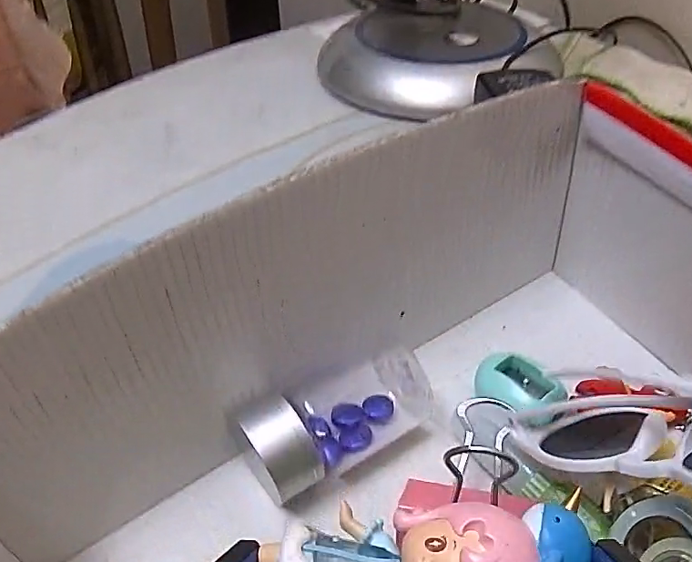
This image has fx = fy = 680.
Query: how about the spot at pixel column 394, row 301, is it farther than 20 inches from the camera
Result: no
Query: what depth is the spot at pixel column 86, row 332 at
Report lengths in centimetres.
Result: 19.2 centimetres
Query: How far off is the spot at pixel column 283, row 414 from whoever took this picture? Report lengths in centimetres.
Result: 22.9 centimetres
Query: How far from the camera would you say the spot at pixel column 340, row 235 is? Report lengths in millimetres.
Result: 235 millimetres
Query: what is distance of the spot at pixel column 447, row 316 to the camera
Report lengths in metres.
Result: 0.298 metres
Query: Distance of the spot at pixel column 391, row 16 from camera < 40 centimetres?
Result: no
